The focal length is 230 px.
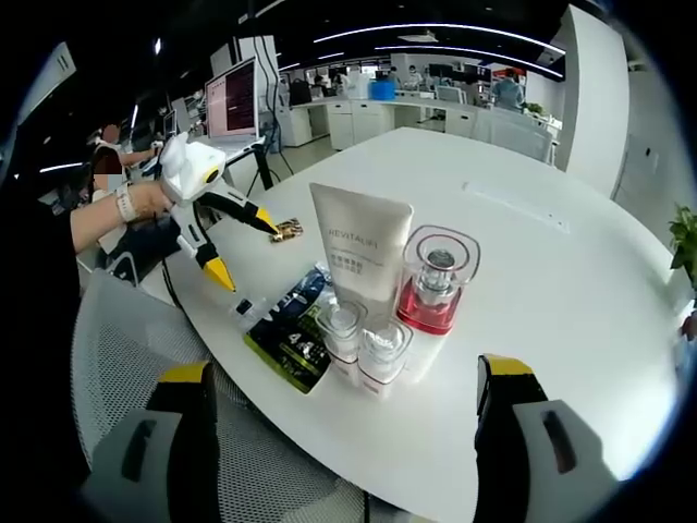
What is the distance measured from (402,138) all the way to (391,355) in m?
0.908

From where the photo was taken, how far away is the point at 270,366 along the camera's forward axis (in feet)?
0.754

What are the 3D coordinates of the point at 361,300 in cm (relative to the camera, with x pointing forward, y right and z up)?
(14.6, 0.9, -2.6)

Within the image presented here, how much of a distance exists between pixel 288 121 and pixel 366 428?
368.8 centimetres

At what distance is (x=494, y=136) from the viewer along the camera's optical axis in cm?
94.2

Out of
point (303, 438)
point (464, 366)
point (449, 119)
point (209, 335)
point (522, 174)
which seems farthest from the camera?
point (449, 119)

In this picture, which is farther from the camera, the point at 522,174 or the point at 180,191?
the point at 522,174

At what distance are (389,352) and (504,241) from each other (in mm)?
347

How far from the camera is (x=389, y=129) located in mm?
2420

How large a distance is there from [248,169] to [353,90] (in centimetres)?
165.5

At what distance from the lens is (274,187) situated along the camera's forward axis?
1.872 feet

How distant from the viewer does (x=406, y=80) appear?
3501mm

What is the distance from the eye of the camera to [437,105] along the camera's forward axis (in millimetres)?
1891

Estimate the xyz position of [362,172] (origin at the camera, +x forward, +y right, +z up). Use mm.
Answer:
(581, 42, 235)

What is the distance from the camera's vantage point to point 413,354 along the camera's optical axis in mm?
149

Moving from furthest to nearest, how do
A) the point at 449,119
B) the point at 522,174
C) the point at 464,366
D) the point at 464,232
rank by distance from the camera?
the point at 449,119 > the point at 522,174 > the point at 464,232 > the point at 464,366

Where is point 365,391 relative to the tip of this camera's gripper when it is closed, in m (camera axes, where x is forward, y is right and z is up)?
(0.076, 0.008, -0.077)

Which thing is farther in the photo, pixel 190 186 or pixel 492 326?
pixel 492 326

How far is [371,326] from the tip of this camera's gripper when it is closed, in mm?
17

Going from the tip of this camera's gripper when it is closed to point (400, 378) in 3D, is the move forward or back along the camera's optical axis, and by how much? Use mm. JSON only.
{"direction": "forward", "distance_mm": 82}

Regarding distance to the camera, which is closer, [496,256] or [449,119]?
[496,256]

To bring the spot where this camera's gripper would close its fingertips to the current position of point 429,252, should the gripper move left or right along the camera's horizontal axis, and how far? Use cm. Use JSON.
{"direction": "right", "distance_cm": 3.1}

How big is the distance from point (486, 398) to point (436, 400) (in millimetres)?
144

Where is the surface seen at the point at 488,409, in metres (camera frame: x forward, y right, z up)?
(0.063, 0.056, -0.059)

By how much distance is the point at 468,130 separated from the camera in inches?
64.49

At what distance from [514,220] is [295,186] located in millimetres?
523

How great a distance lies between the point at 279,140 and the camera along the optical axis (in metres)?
3.071
